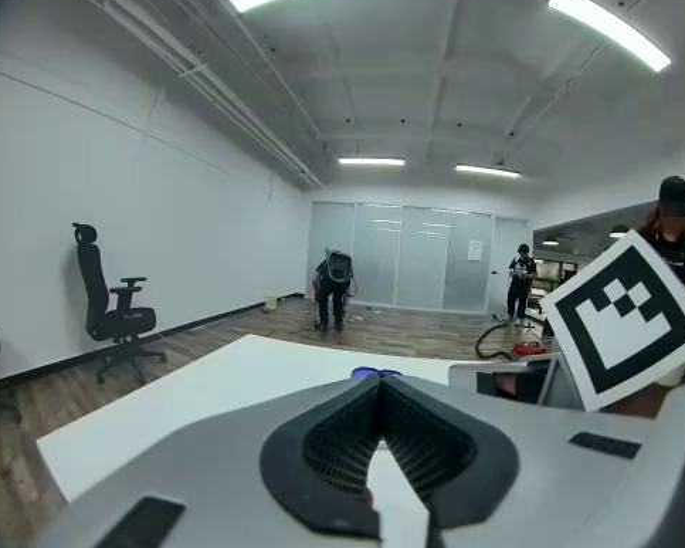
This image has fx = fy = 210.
camera to the white table located at (209, 393) distance pls
A rough figure will do. -> 0.3 metres
Camera-to-spot at (478, 202) range? A rough figure will do. -> 4.1 metres
Tell me the distance from the viewpoint to the spot at (455, 188). A rough figure will do. -> 4.2 metres
Does the camera see the spot at (318, 229) from a shorter distance than the spot at (369, 92)? -> no
How far does the camera sit from the spot at (207, 183)? A rough figure will do. -> 2.5 metres
Now determine: the spot at (541, 161) or the spot at (199, 271), which is farther from the camera? -> the spot at (541, 161)
Length of the straight line joining the white table located at (209, 393) and the spot at (369, 92)? A rough figure will do. -> 4.0 metres
